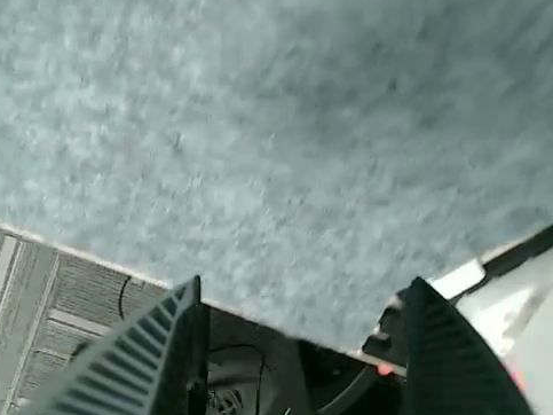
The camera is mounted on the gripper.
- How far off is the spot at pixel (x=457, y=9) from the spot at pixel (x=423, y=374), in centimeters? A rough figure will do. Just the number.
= 13
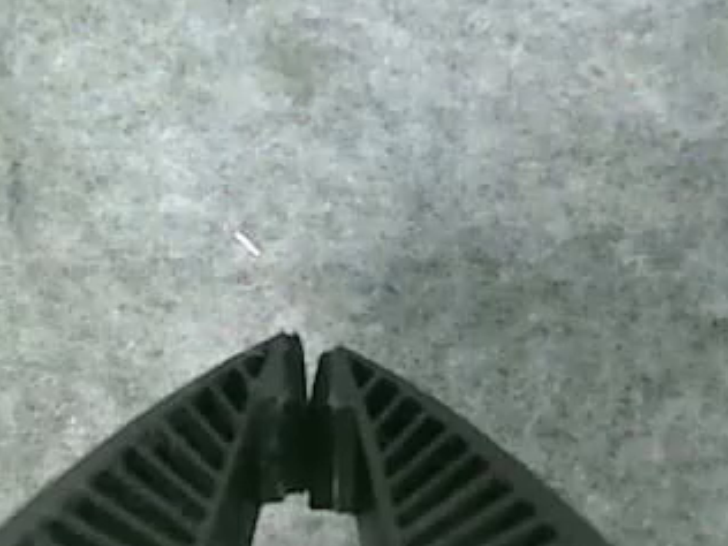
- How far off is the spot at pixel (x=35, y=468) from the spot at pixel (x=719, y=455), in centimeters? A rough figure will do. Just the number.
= 10
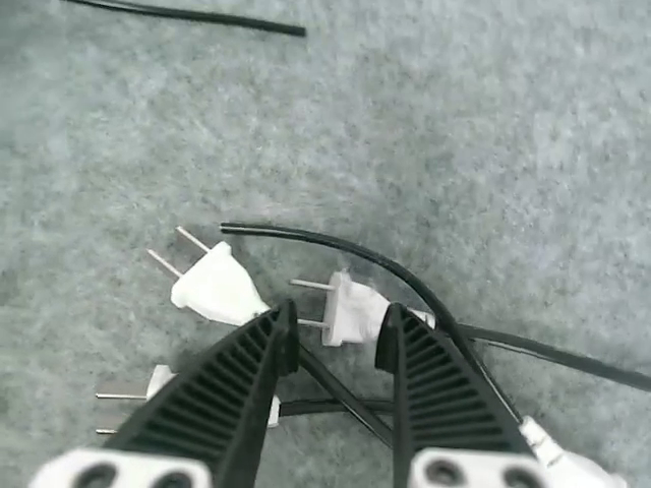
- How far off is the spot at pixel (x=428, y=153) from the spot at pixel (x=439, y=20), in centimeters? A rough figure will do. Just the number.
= 6
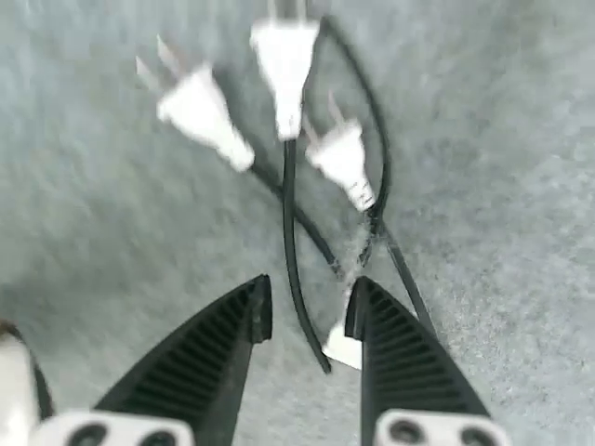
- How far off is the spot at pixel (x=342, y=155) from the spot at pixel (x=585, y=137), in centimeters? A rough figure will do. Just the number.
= 14
